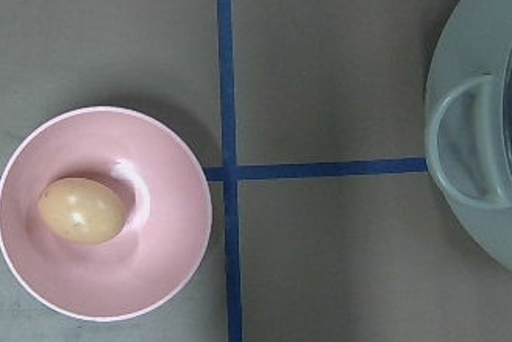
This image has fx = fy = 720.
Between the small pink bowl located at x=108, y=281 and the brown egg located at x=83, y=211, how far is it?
5.4 centimeters
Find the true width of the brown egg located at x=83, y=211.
5.6 centimeters
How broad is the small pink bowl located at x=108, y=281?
13.4 centimeters
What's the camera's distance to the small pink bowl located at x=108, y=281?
48.9 centimeters
